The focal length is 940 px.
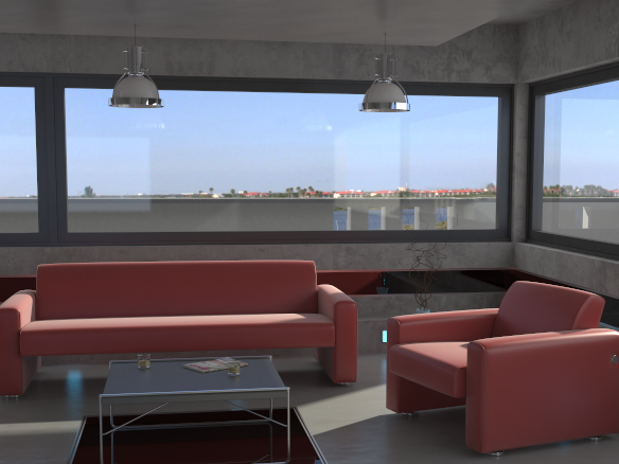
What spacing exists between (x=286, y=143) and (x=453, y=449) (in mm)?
3973

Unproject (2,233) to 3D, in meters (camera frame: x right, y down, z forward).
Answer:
(-2.66, 0.02, 8.29)

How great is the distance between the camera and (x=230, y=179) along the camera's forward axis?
860 cm

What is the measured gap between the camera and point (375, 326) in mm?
8405

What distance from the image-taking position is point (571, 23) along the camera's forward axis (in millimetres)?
7579

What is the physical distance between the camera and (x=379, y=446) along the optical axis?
18.1ft

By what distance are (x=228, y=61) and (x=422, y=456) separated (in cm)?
435

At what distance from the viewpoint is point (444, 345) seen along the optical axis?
19.6 feet

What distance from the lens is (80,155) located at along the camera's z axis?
839 centimetres

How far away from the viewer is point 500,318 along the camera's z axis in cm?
632

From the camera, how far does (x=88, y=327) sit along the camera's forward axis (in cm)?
671

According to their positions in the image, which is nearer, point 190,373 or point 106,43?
point 190,373

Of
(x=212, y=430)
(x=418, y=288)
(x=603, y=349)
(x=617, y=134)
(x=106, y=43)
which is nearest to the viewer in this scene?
(x=603, y=349)

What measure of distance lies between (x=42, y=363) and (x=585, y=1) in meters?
5.32

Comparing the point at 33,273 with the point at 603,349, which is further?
the point at 33,273

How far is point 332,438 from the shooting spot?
5704 millimetres

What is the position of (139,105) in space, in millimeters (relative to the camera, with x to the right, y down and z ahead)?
(-1230, -915, 6926)

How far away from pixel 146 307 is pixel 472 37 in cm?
386

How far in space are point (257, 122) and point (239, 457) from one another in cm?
398

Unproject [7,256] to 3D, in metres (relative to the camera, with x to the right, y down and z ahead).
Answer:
(-2.59, 0.22, 8.22)

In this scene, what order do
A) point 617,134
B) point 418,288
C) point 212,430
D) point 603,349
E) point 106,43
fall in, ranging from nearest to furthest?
1. point 603,349
2. point 212,430
3. point 617,134
4. point 106,43
5. point 418,288
